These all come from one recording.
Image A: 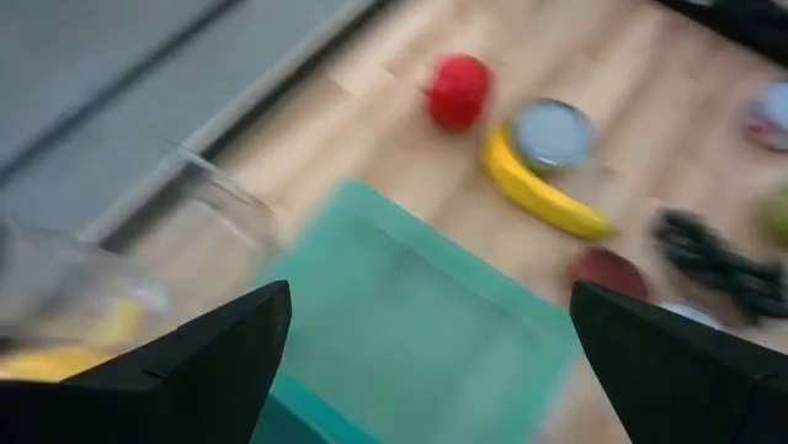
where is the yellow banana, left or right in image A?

right

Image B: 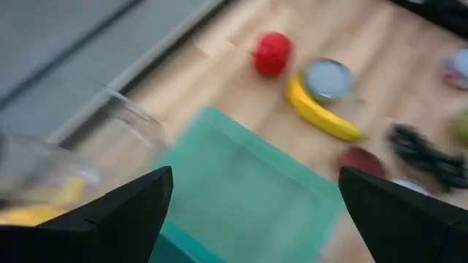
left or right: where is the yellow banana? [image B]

right

